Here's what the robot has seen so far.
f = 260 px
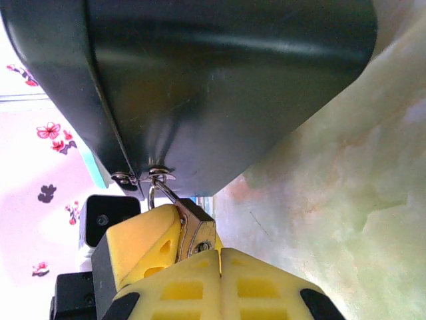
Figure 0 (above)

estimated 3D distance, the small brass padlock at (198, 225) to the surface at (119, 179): 74 millimeters
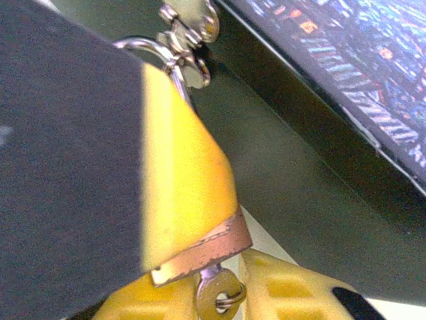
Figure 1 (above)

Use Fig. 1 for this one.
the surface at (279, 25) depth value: 86 millimeters
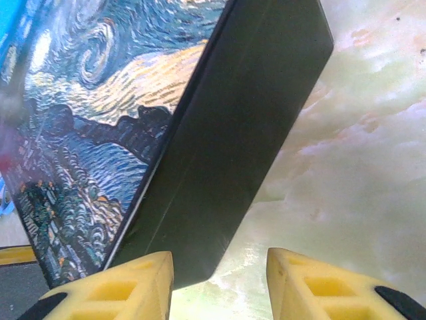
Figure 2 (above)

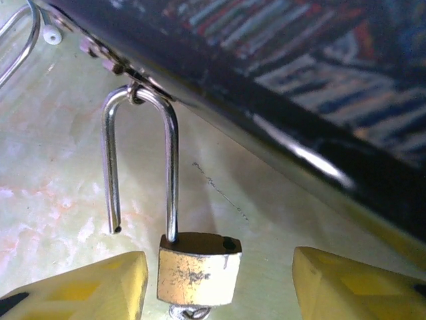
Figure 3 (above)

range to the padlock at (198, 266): 92 millimeters
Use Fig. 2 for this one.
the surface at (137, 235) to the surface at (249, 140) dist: 66 millimeters
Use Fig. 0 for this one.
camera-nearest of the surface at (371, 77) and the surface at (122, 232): the surface at (371, 77)
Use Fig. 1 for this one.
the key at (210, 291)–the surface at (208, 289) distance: 1 millimeter
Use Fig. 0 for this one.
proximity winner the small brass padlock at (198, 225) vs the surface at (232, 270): the surface at (232, 270)
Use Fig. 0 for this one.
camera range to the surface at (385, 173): 94 millimeters
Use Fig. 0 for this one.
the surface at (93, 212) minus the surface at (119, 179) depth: 31 millimeters
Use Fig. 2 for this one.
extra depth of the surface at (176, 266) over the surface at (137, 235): 30 millimeters
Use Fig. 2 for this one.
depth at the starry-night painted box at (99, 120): 114 millimeters
